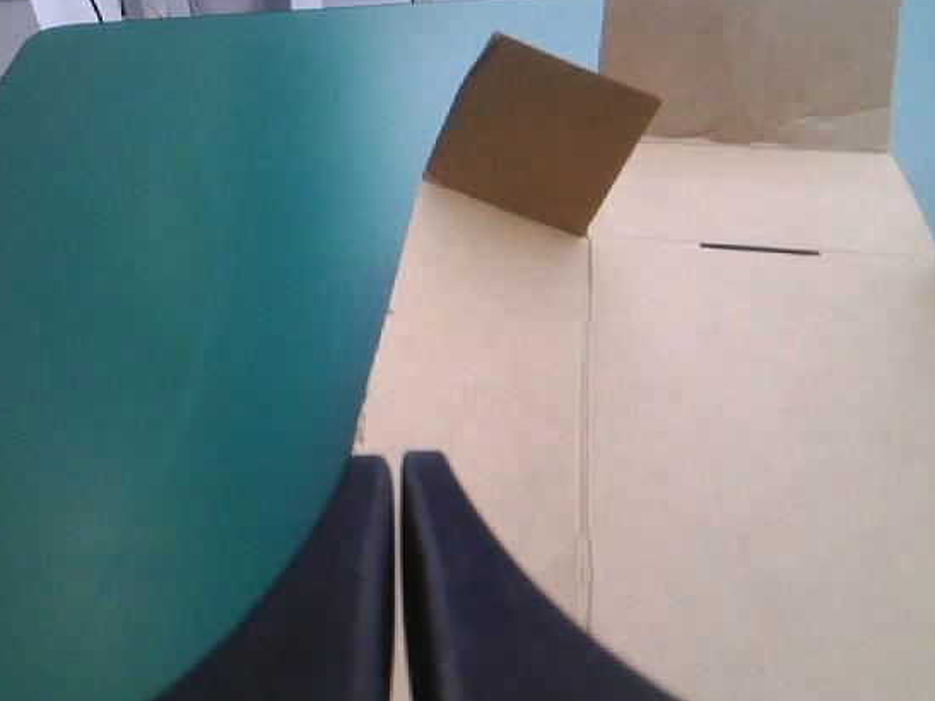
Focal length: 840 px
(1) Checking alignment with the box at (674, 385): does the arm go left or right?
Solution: right
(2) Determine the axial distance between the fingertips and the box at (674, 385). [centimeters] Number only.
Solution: 24.5
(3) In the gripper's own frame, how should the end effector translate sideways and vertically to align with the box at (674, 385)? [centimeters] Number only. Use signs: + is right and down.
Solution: (13.1, 10.5)
